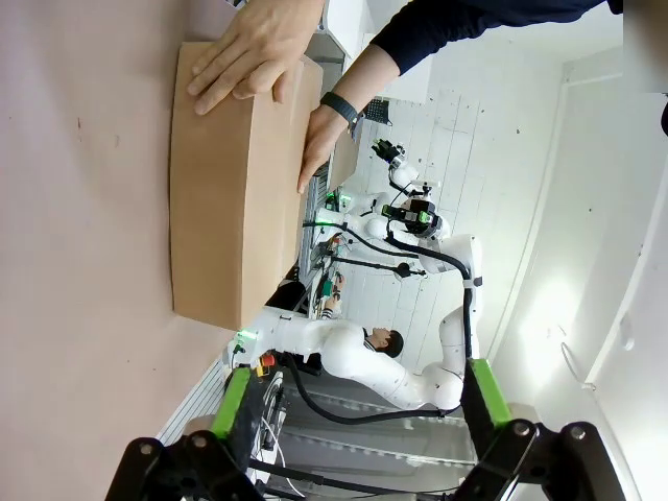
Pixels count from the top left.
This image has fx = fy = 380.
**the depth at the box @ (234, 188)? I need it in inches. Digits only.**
15.7

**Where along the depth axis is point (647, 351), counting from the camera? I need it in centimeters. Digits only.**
141.8

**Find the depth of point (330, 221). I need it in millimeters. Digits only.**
2022

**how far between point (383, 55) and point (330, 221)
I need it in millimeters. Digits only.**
1436

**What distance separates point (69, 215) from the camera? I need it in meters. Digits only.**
0.265

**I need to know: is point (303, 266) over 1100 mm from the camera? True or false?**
true

